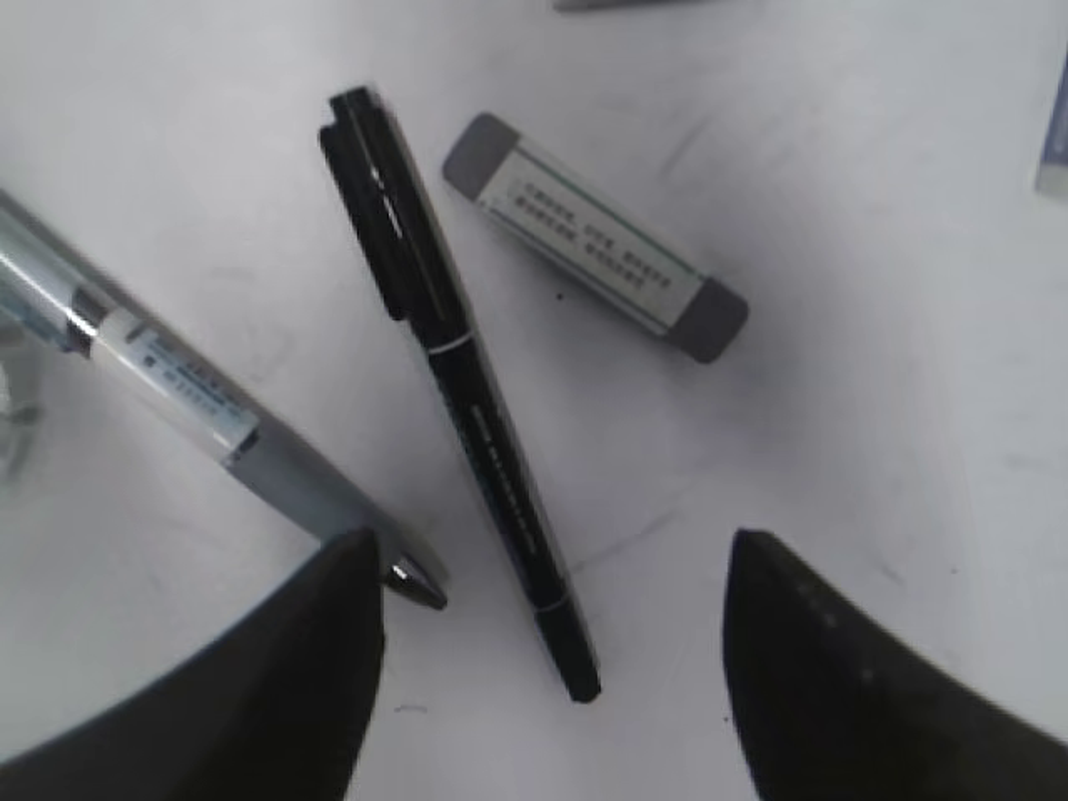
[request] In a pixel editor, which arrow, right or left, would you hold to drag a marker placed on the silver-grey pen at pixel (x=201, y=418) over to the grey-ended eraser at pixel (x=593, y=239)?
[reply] right
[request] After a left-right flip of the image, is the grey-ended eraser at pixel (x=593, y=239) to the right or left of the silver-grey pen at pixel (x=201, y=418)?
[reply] left
